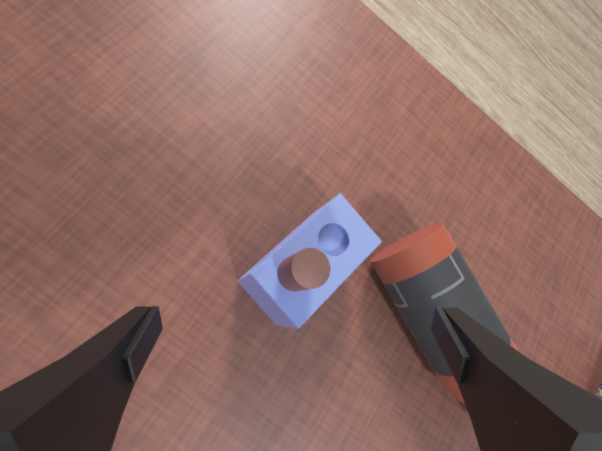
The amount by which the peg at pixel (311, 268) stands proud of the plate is 2.4 cm.
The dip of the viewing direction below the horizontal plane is 68 degrees.
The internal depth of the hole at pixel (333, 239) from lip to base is 0.5 cm.
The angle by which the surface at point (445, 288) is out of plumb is 70 degrees.
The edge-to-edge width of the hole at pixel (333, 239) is 1.7 cm.
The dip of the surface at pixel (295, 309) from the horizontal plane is 0 degrees.
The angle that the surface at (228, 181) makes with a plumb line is 90 degrees.
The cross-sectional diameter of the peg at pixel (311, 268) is 1.7 cm.
